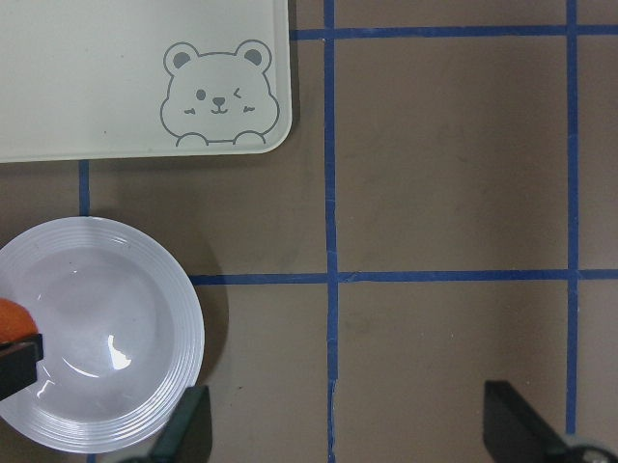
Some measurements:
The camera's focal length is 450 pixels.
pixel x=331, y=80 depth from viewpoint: 44 centimeters
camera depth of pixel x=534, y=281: 44 centimeters
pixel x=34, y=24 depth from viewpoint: 44 centimeters
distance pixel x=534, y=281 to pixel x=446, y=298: 9 centimeters
